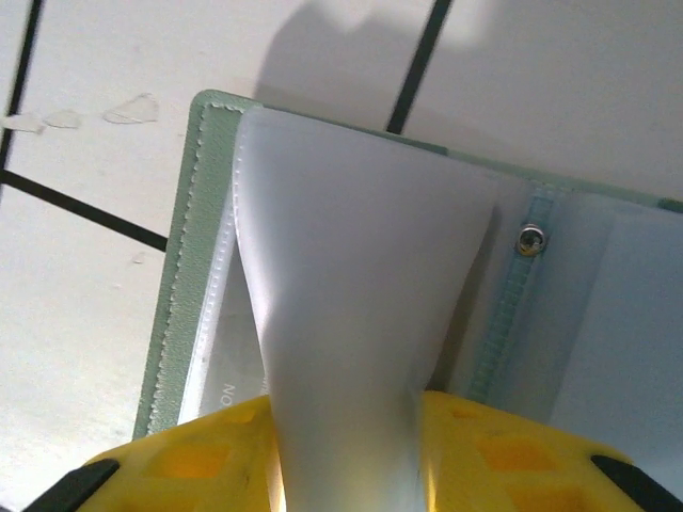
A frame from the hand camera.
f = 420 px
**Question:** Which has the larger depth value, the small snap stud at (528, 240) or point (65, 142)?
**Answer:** point (65, 142)

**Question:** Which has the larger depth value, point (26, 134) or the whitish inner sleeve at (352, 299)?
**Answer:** point (26, 134)

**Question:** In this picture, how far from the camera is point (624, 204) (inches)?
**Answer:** ~3.3 in

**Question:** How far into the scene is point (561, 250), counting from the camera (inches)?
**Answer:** ~3.5 in

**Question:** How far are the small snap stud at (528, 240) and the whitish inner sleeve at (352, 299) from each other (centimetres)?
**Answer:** ~3.9 cm

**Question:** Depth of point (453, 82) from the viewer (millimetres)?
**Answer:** ~93 mm

